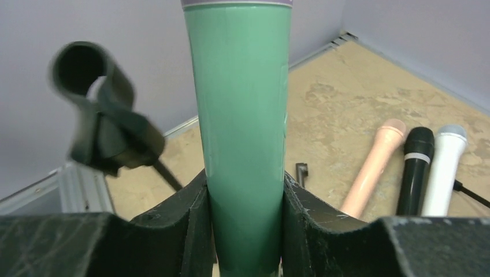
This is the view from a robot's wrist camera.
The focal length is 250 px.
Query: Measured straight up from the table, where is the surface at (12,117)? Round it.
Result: 0.16 m
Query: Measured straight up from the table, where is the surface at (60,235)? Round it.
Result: 0.40 m
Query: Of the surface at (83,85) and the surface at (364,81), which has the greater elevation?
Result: the surface at (83,85)
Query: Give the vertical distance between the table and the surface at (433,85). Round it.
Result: 0.00 m
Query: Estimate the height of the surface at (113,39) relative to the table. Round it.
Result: 0.21 m
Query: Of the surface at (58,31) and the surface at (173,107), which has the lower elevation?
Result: the surface at (173,107)
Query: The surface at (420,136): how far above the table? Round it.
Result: 0.04 m
